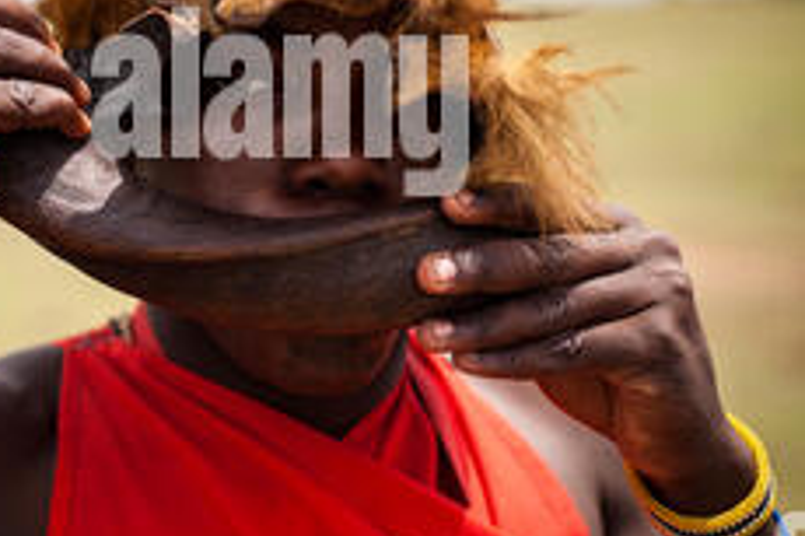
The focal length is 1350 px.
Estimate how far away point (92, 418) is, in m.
0.869
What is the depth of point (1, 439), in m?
0.847
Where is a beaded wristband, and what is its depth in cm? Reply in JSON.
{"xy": [722, 520], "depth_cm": 79.4}
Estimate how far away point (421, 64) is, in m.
0.666
